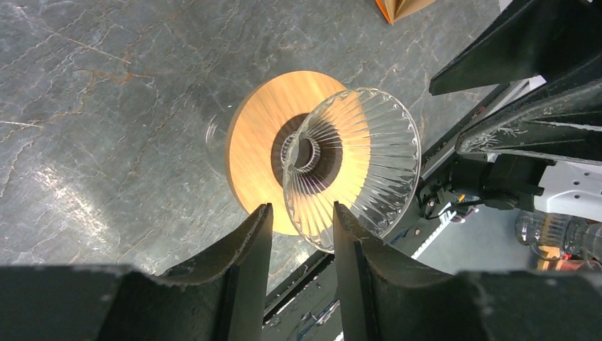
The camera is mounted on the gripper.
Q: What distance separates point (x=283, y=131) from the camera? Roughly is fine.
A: 21 cm
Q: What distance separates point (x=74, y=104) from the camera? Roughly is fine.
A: 26 cm
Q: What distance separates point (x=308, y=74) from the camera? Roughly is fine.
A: 21 cm
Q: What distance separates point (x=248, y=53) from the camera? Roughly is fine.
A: 34 cm
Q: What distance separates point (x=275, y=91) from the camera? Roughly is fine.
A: 20 cm
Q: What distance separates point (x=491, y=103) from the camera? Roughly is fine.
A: 61 cm
